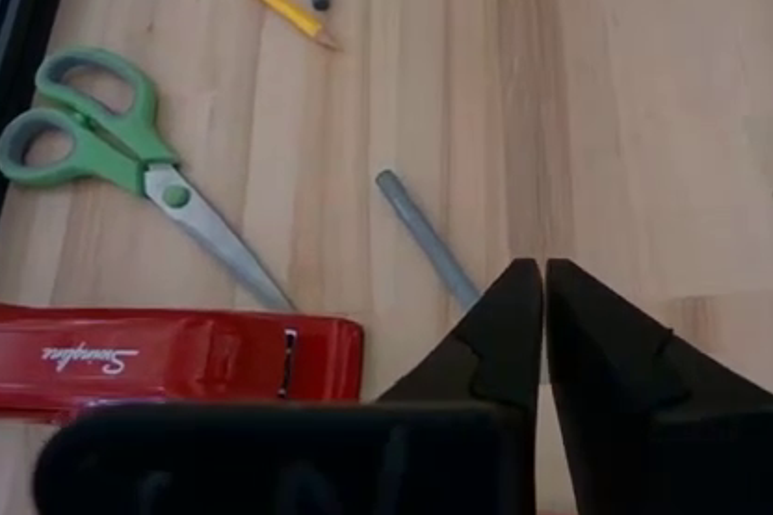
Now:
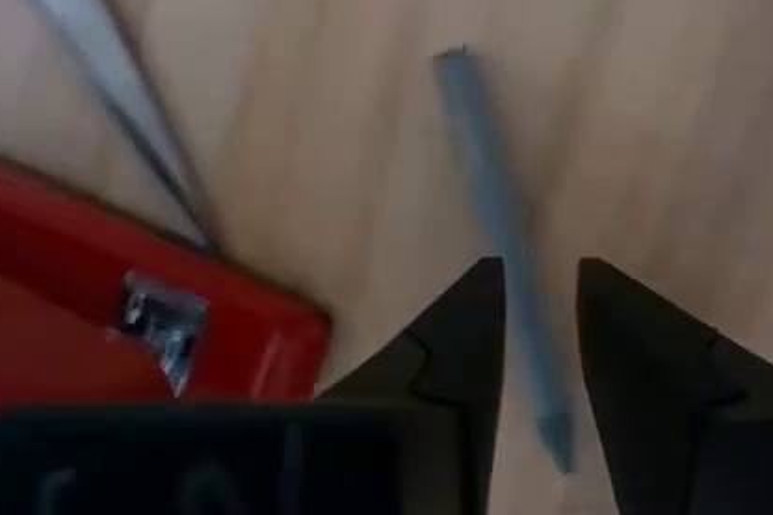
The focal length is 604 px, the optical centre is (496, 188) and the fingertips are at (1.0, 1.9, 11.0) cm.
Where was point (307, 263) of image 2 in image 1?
[343, 305]
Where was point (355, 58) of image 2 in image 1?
[342, 197]
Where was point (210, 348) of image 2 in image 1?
[300, 358]
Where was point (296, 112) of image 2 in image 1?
[320, 234]
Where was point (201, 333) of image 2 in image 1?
[295, 347]
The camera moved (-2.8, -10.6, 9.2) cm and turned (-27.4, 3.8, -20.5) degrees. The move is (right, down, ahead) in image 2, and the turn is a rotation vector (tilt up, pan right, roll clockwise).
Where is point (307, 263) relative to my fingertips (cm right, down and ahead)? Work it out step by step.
Match in image 1: (343, 305)
Lens distortion: small
Without the rotation = (343, 305) rotated by (27.4, -3.8, 20.5) degrees = (312, -59)
Parallax in y = -59 - 263 = -322 px
Pixels from centre = -59 - 188 = -247 px
Depth = (focal length * move down - pixels from centre * move ahead) / parallax = (604 * (-10.6) - (-247) * 9.2) / (-322) = (-6402.4 - (-2272.4)) / (-322) = -4130 / (-322) = 12.8 cm
Right of the camera = (x - centre x) * depth / focal length = (307 - 496) * 12.8 / 604 = -4.0 cm
Down from the camera = (y - centre y) * depth / focal length = (263 - 188) * 12.8 / 604 = 1.6 cm
Offset = (right, down, depth) - fingertips = (-4.0, 1.6, 12.8) - (1.0, 1.9, 11.0) = (-5.0, -0.3, 1.8) cm
Between the fingers? no
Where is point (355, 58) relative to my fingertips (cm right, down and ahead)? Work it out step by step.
Match in image 1: (342, 197)
Lens distortion: small
Without the rotation = (342, 197) rotated by (27.4, -3.8, 20.5) degrees = (339, -187)
Parallax in y = -187 - 58 = -245 px
Pixels from centre = -187 - 188 = -375 px
Depth = (focal length * move down - pixels from centre * move ahead) / parallax = (604 * (-10.6) - (-375) * 9.2) / (-245) = (-6402.4 - (-3450)) / (-245) = -2952.4 / (-245) = 12.1 cm
Right of the camera = (x - centre x) * depth / focal length = (355 - 496) * 12.1 / 604 = -2.8 cm
Down from the camera = (y - centre y) * depth / focal length = (58 - 188) * 12.1 / 604 = -2.6 cm
Offset = (right, down, depth) - fingertips = (-2.8, -2.6, 12.1) - (1.0, 1.9, 11.0) = (-3.8, -4.5, 1.1) cm
Between the fingers? no
